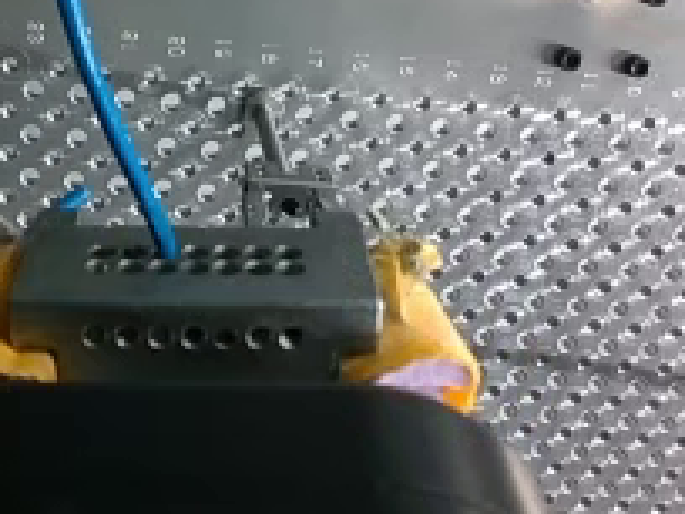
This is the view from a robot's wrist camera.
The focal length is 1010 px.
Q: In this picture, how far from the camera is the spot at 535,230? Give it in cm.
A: It's roughly 50.1 cm from the lens.
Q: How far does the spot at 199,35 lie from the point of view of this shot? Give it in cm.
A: The spot at 199,35 sits about 44.5 cm away.
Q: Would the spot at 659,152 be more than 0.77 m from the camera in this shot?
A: no
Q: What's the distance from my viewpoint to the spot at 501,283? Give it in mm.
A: The depth is 509 mm.
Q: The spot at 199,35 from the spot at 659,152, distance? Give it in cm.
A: approx 22.0 cm
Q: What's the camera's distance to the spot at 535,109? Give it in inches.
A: Roughly 18.9 in from the viewpoint.
